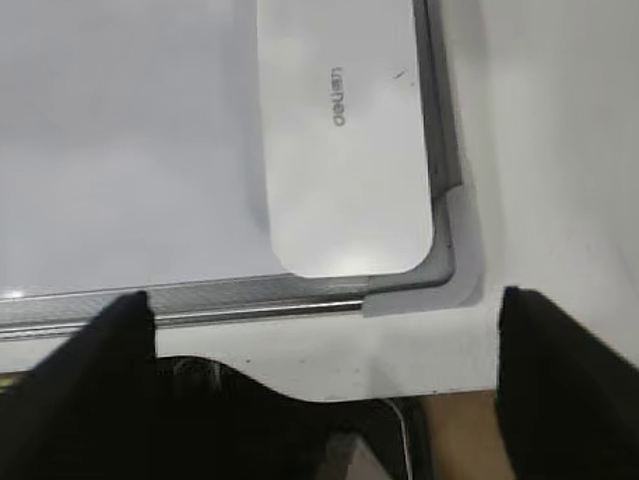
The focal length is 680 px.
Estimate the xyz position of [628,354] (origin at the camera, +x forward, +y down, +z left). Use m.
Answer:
(0.279, 0.046, -0.124)

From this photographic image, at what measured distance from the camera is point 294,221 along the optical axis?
257 millimetres

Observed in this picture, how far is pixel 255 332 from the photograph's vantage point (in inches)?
11.81

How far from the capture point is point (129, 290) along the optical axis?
29.9 cm

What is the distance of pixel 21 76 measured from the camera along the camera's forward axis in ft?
1.020

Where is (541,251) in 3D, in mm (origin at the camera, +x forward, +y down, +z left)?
(284, 5, -92)

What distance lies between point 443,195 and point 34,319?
18.4 cm

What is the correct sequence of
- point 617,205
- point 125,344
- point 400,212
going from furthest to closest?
point 617,205, point 400,212, point 125,344

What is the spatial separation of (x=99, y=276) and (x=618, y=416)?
255mm

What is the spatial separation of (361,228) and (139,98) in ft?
0.400

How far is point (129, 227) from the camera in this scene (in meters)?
0.300

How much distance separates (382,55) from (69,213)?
15.4 centimetres

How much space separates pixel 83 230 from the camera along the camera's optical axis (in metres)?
0.303

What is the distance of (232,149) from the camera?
0.966 ft

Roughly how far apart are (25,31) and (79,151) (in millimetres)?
63

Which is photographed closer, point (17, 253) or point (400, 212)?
point (400, 212)

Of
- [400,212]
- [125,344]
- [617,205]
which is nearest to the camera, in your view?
[125,344]

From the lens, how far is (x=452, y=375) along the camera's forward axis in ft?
0.947

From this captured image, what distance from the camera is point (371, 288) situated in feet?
0.909

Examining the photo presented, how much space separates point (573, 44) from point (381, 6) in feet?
0.293

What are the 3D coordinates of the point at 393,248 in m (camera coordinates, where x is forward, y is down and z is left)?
(0.253, 0.003, -0.027)

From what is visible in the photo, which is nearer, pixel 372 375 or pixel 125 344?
pixel 125 344

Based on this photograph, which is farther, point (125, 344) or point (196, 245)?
point (196, 245)
